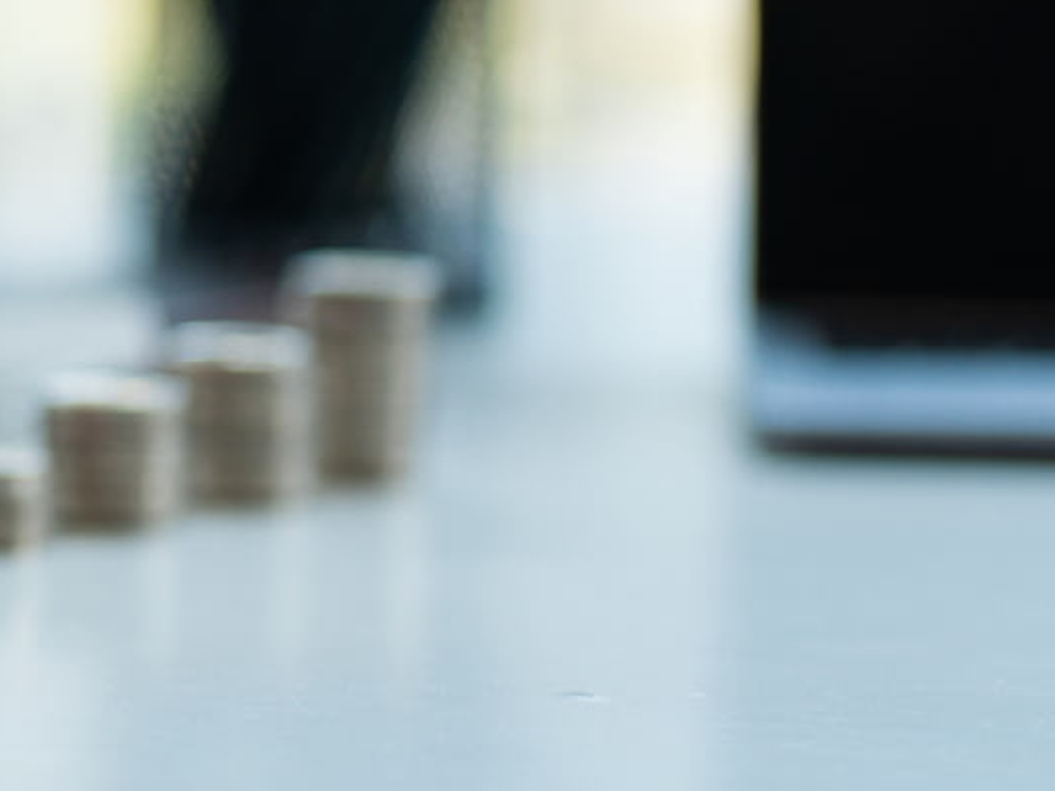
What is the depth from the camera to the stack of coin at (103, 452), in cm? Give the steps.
Edges: (111, 373), (111, 532)
Real size across the line of sight ≈ 2.7 cm
Size in pixels = 532 - 373 = 159 px
Focal length ≈ 6800 px
Distance = focal length * real size / size in pixels = 6800 * 2.7 / 159 = 115.5 cm
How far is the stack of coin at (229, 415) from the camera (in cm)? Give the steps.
Edges: (237, 322), (237, 508)
Real size across the line of sight ≈ 3.2 cm
Size in pixels = 508 - 322 = 186 px
Distance = focal length * real size / size in pixels = 6800 * 3.2 / 186 = 117.0 cm
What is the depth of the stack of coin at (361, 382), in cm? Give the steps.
Edges: (365, 252), (342, 484)
Real size across the line of sight ≈ 4.2 cm
Size in pixels = sqrt((365 - 342)^2 + (484 - 252)^2) = 233 px
Distance = focal length * real size / size in pixels = 6800 * 4.2 / 233 = 122.6 cm
